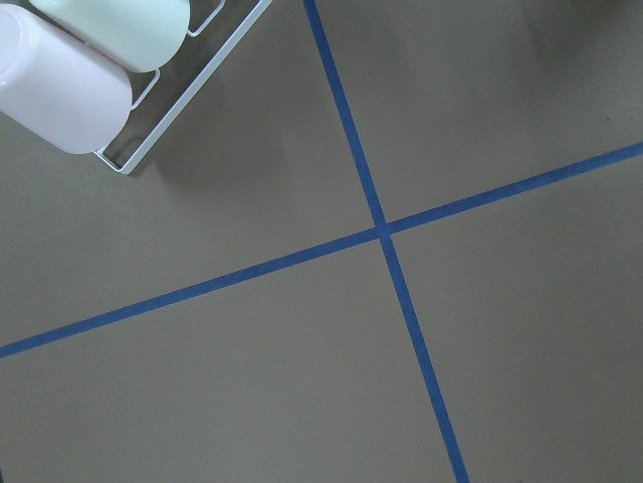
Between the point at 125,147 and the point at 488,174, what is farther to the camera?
the point at 125,147

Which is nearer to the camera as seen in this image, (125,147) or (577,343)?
(577,343)

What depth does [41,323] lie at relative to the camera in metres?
0.440

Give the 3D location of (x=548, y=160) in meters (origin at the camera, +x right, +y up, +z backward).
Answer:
(0.192, 0.071, -0.398)

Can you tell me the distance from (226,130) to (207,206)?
72mm

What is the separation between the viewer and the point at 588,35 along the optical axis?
0.398 m

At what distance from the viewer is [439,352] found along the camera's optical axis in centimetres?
40.1

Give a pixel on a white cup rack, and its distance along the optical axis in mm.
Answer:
[151,121], 434 mm

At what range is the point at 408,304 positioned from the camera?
0.405 m

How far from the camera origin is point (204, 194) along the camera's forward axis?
1.404ft

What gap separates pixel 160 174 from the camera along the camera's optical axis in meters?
0.433

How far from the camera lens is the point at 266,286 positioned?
419 mm

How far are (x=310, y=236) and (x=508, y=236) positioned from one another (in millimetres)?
170

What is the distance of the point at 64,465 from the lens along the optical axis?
43.2 cm

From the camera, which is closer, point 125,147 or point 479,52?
point 479,52

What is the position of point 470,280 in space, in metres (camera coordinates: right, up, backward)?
(0.127, -0.031, -0.401)

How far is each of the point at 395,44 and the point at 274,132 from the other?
13.2cm

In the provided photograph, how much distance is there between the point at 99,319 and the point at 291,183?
0.219m
